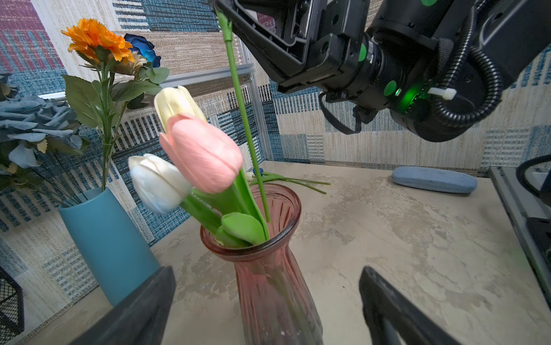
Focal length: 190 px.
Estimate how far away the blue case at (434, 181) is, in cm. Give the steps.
Physical span ≈ 5.3 cm
Endpoints: (433, 190), (436, 168)
Span in the image = √((436 - 433)² + (190 - 168)²) = 22 px
Distance from the camera = focal length × physical span / span in the image = 190 × 5.3 / 22 = 45.8 cm
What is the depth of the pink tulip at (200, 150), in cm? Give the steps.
Physical span ≈ 3.0 cm
Endpoints: (180, 171), (221, 130)
Span in the image = √((221 - 180)² + (171 - 130)²) = 58 px
Distance from the camera = focal length × physical span / span in the image = 190 × 3.0 / 58 = 9.8 cm
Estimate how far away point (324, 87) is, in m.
0.19
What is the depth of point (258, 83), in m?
0.83
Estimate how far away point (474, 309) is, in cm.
26.0
